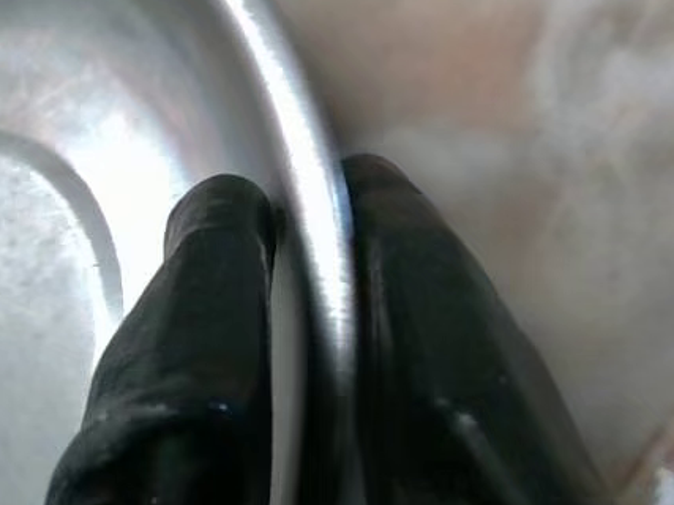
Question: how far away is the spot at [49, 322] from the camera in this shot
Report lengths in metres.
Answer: 0.114 m

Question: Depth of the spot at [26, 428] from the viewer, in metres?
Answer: 0.111 m

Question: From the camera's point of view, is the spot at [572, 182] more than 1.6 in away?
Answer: yes

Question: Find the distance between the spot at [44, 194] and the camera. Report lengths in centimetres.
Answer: 12.3 cm

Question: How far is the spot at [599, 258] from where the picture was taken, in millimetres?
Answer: 90 mm

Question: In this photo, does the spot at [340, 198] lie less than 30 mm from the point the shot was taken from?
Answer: no

